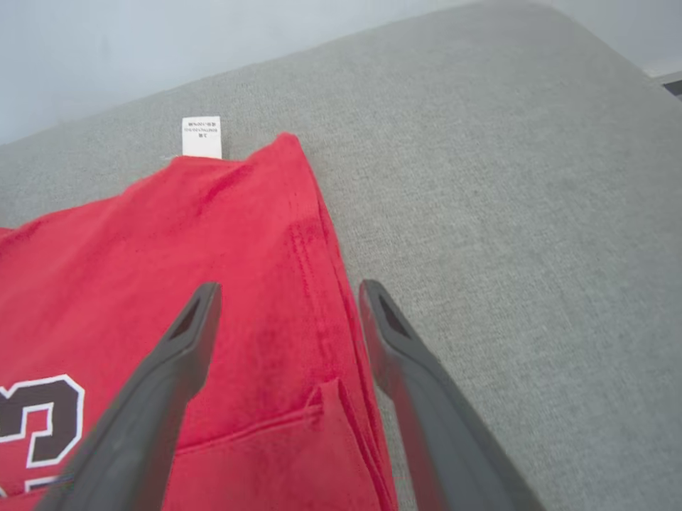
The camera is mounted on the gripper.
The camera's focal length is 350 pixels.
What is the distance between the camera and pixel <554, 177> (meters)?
0.223
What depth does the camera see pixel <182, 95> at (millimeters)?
314
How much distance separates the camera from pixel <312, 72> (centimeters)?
30.8
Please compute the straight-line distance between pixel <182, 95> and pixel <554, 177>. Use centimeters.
30.3
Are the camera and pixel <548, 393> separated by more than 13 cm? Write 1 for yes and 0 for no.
1
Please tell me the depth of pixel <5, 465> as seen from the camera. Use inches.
5.8
